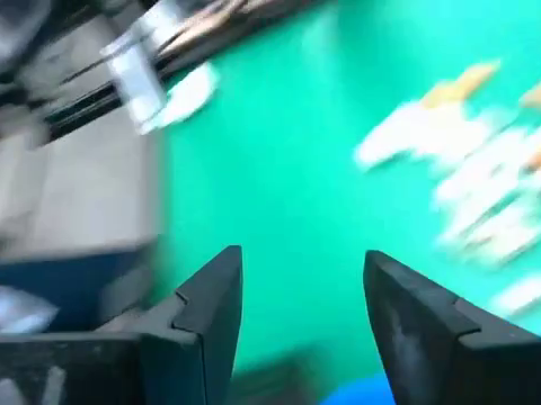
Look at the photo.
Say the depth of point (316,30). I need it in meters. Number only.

0.610

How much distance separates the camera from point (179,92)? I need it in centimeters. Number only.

66.1

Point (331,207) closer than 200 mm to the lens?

no

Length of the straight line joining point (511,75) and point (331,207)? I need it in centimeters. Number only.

24.9

